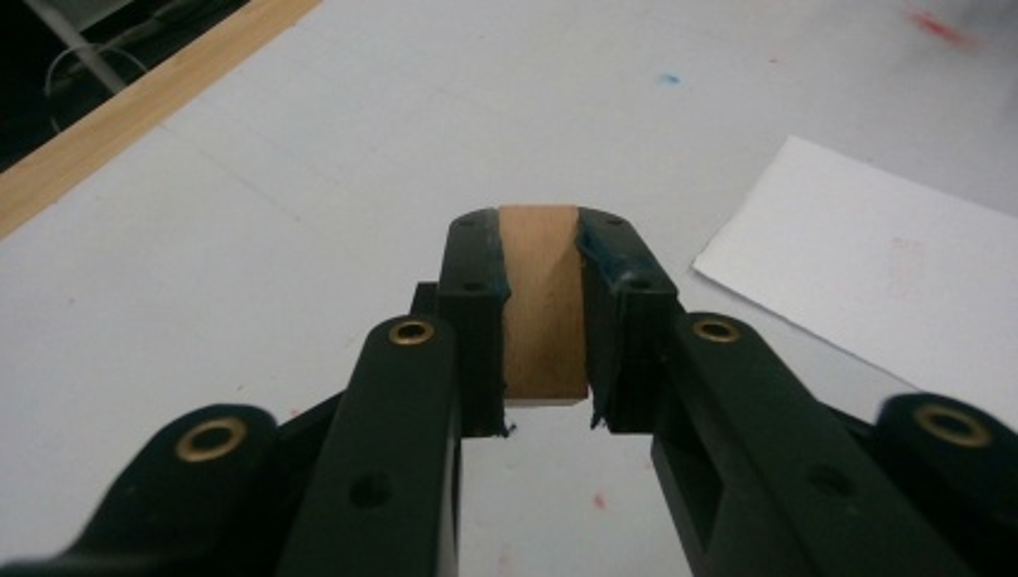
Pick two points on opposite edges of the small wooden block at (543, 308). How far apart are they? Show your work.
Actual span ≈ 3.9 cm
Opposite edges: (540, 207), (546, 404)
Apparent span = √((546 − 540)² + (404 − 207)²) = 197 px
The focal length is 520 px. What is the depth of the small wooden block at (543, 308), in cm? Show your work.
Distance = focal length × actual span ÷ apparent span = 520 × 3.9 ÷ 197 = 10.3 cm
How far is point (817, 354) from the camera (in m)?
0.21
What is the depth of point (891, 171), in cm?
25.0
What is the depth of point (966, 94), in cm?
26.7
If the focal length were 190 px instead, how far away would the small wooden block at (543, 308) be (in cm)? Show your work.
Distance = focal length × actual span ÷ apparent span = 190 × 3.9 ÷ 197 = 3.8 cm
